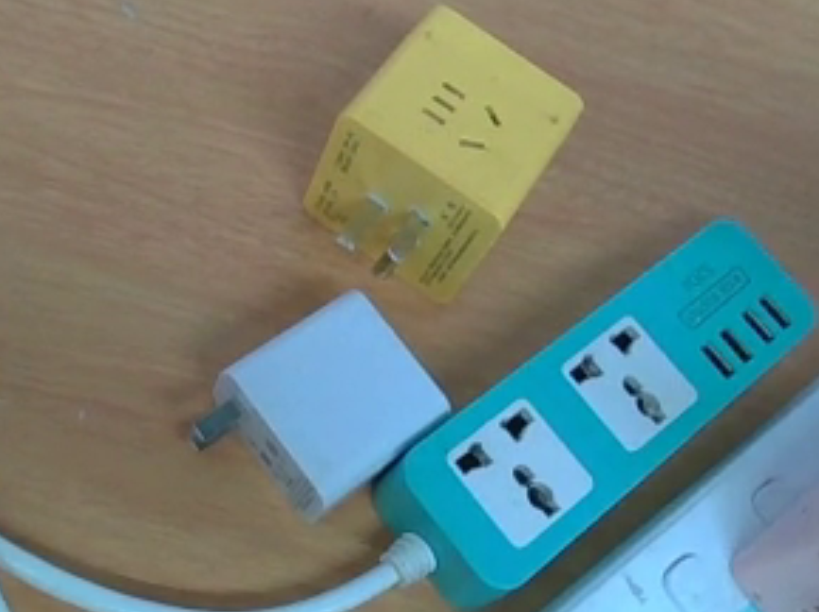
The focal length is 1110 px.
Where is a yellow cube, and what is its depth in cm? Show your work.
Location: (435, 151)
Opposite edges: (365, 254), (507, 49)
Apparent size = √((507 − 365)² + (254 − 49)²) = 249 px
Real size ≈ 8.0 cm
Depth = focal length × real size / apparent size = 1110 × 8.0 / 249 = 35.7 cm
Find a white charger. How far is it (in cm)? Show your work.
Location: (330, 403)
Opposite edges: (258, 458), (401, 342)
Apparent size = √((401 − 258)² + (458 − 342)²) = 184 px
Real size ≈ 5.4 cm
Depth = focal length × real size / apparent size = 1110 × 5.4 / 184 = 32.6 cm
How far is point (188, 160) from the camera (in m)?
0.377
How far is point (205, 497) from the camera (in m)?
0.328
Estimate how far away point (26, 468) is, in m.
0.320
